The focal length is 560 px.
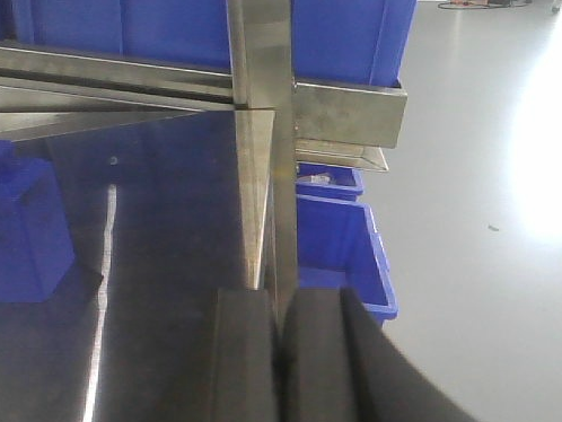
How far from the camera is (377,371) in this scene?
3.46 inches

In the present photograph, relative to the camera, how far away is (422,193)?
1.785 m

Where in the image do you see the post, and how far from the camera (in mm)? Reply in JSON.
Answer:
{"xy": [258, 93], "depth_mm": 577}

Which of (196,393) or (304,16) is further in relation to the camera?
(304,16)

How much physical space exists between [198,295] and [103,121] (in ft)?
1.049

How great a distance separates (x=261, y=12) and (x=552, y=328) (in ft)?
3.436

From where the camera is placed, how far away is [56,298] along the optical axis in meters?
0.327

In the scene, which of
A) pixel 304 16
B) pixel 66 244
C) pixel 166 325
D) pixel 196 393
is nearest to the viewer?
pixel 196 393

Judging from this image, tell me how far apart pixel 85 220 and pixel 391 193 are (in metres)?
1.474

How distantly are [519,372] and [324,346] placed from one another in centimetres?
119.1

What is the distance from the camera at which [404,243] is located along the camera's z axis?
154.8cm

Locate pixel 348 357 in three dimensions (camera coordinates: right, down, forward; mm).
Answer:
(11, 25, 96)

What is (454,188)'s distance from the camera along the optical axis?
180.9 centimetres

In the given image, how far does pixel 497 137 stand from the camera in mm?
2131

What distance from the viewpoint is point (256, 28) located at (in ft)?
1.781

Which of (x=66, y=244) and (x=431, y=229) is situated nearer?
(x=66, y=244)

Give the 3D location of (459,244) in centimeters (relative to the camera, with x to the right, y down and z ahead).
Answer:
(48.9, 9.0, 154.4)

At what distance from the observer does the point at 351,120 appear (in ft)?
2.078
